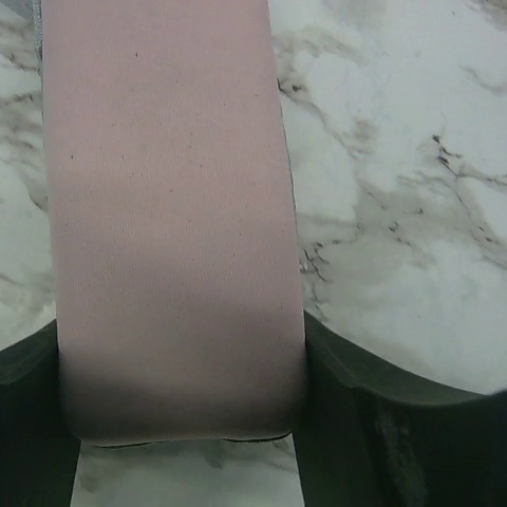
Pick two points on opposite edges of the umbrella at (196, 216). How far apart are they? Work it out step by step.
Physical span ≈ 6.4 cm
Edges: (51, 226), (294, 210)
Span in pixels = √((294 − 51)² + (226 − 210)²) = 244 px
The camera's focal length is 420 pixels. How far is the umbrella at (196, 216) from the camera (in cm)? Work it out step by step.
Distance from the camera = focal length × physical span ÷ span in pixels = 420 × 6.4 ÷ 244 = 11.0 cm
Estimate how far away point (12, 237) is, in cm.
15.6
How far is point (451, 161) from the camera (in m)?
0.18
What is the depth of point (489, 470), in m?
0.04
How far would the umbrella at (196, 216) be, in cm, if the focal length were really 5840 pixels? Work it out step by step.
Distance from the camera = focal length × physical span ÷ span in pixels = 5840 × 6.4 ÷ 244 = 153.2 cm
